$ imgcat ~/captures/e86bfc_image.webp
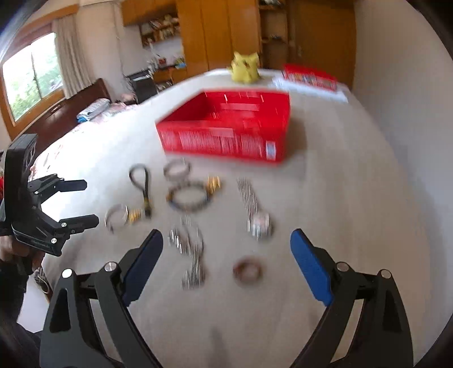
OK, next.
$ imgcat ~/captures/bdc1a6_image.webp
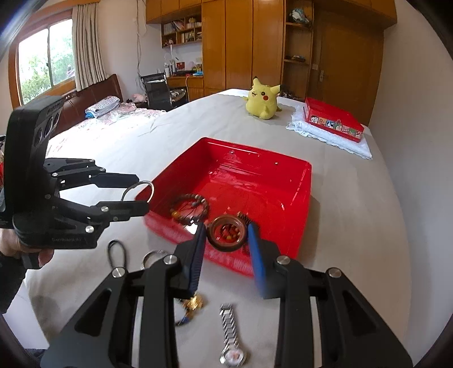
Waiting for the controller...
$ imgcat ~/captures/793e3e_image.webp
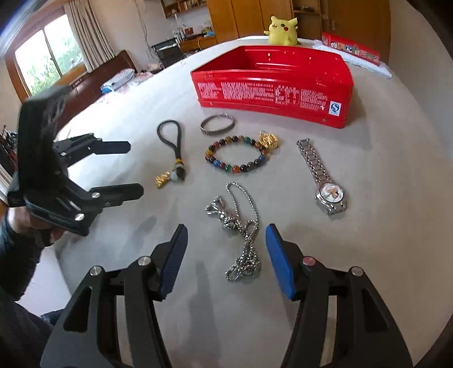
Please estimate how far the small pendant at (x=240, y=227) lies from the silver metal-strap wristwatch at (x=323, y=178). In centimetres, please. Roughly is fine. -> About 9 cm.
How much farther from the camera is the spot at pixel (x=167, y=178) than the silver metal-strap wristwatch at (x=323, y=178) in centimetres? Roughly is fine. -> The spot at pixel (x=167, y=178) sits 4 cm further back.
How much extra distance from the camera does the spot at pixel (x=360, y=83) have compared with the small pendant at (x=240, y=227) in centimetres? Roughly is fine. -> 14 cm farther.
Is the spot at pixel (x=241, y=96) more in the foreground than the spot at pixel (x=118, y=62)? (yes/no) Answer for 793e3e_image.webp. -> Yes
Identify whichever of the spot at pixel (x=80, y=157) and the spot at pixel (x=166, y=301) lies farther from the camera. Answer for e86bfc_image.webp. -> The spot at pixel (x=80, y=157), by depth.
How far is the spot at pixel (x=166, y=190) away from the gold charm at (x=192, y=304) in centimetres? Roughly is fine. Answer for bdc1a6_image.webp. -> About 21 cm, straight-line.
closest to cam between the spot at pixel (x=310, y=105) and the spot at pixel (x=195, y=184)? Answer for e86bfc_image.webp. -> That's the spot at pixel (x=195, y=184).
